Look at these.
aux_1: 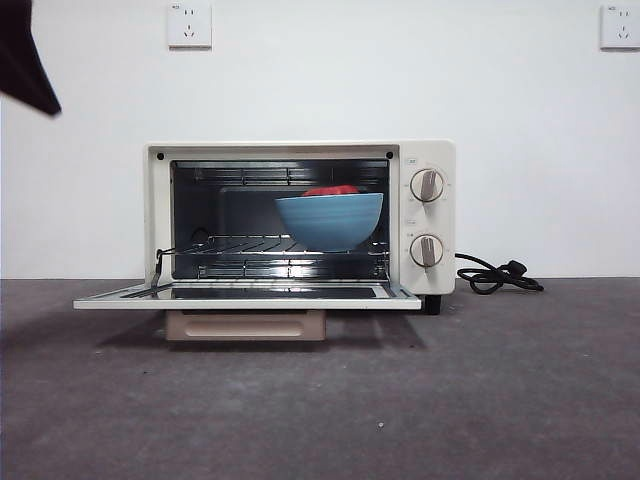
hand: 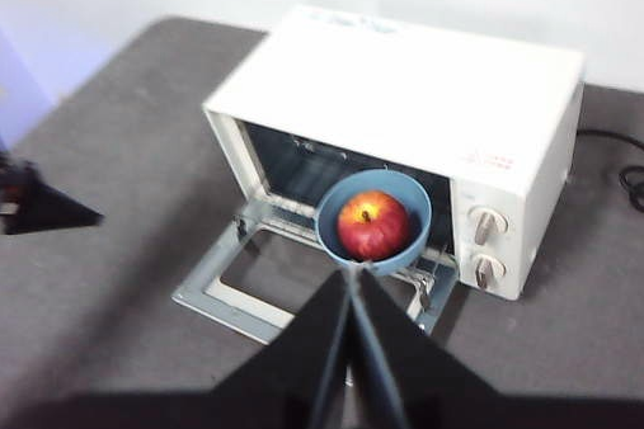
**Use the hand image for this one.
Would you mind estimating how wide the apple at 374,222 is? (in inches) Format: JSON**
{"answer_in": 2.8}

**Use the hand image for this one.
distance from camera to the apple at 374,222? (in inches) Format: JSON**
{"answer_in": 21.9}

